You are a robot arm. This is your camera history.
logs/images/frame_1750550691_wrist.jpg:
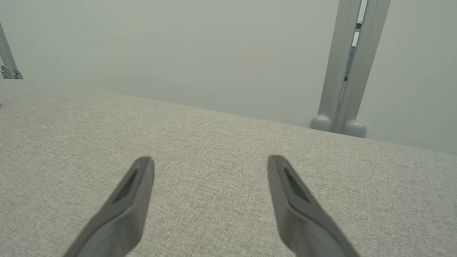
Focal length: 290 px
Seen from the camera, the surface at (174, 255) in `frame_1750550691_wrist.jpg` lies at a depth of 154 millimetres.
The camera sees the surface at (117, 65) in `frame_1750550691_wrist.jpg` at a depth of 681 millimetres.
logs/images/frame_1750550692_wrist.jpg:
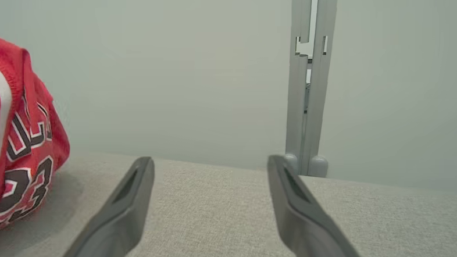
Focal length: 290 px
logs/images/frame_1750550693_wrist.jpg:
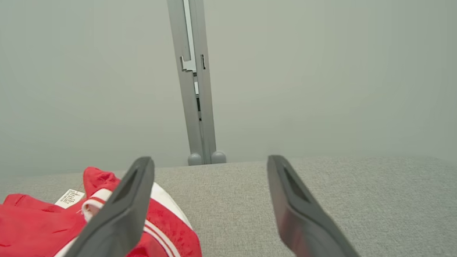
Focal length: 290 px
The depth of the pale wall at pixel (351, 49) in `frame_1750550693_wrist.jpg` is 651 millimetres.
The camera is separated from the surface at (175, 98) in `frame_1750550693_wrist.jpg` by 691 millimetres.
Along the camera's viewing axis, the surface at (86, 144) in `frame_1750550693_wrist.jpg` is 716 millimetres out.
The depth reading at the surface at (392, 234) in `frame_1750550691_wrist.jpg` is 177 millimetres.
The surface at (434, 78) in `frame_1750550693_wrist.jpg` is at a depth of 675 millimetres.
